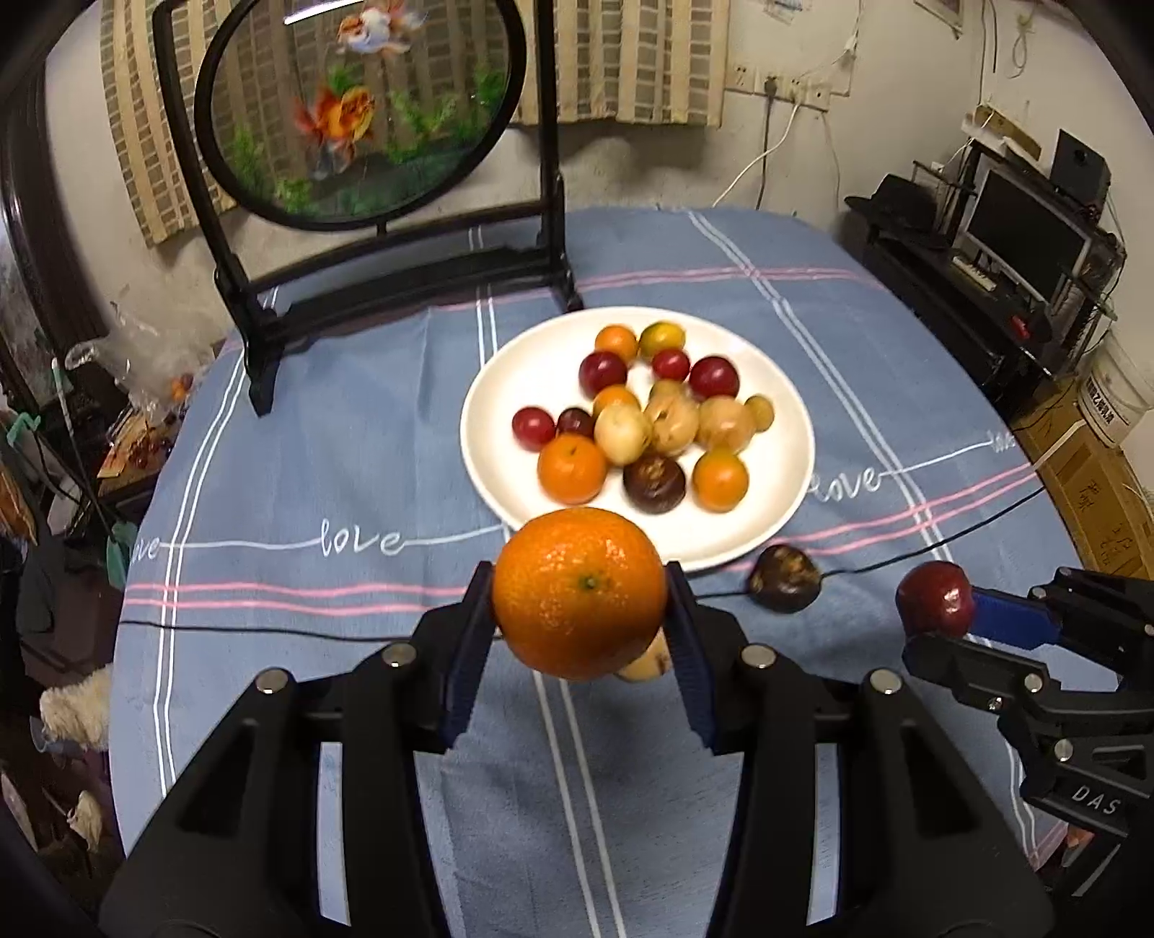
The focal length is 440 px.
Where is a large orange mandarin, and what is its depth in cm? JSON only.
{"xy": [578, 581], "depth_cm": 9.6}
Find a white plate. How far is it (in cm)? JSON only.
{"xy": [534, 369], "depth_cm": 36.0}
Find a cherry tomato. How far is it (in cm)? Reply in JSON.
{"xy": [534, 428], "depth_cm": 30.4}
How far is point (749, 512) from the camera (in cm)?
27.7
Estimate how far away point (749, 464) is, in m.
0.309
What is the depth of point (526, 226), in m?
0.562
